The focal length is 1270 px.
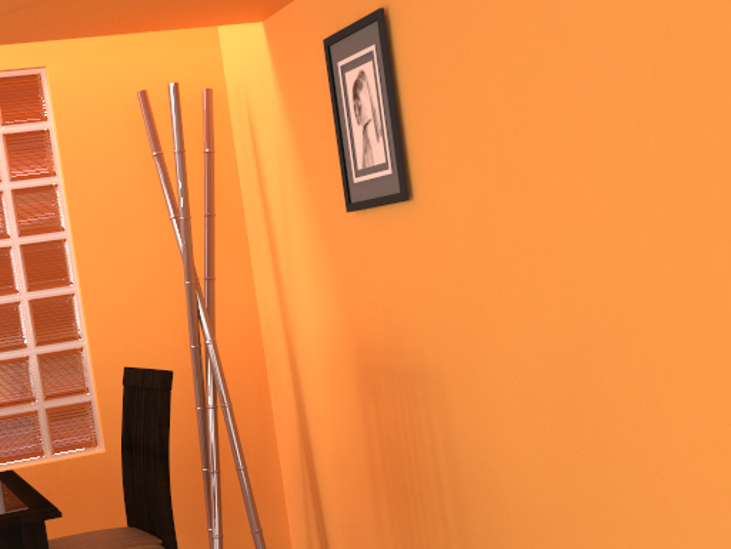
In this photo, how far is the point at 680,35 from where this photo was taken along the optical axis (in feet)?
6.97

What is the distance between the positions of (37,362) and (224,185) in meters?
0.85

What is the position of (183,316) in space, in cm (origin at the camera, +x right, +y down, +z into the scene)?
(-60, 14, 413)

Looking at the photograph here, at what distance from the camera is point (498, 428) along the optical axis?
284cm

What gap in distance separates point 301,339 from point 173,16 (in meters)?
1.04

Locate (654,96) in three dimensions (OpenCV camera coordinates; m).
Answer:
(0.48, -0.29, 2.20)

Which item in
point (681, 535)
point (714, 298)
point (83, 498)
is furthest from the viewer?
point (83, 498)

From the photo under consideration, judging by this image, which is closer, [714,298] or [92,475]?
[714,298]

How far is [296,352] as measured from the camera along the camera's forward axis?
3.96 metres

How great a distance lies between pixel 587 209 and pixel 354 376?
128 centimetres

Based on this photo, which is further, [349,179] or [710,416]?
[349,179]

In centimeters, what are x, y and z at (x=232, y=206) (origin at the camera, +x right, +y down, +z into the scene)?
(-44, -23, 421)

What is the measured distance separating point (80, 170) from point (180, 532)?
48.2 inches

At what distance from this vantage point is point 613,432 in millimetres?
2438

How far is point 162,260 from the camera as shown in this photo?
411cm

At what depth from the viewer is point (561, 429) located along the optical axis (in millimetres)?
2602

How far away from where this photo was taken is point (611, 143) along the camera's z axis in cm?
233

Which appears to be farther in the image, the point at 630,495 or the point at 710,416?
the point at 630,495

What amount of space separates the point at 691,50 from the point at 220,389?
2116 millimetres

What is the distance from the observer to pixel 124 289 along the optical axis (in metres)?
4.05

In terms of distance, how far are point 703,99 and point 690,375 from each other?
0.46 metres

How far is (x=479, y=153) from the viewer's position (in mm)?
2759

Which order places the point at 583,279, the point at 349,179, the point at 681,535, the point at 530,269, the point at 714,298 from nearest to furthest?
the point at 714,298 → the point at 681,535 → the point at 583,279 → the point at 530,269 → the point at 349,179
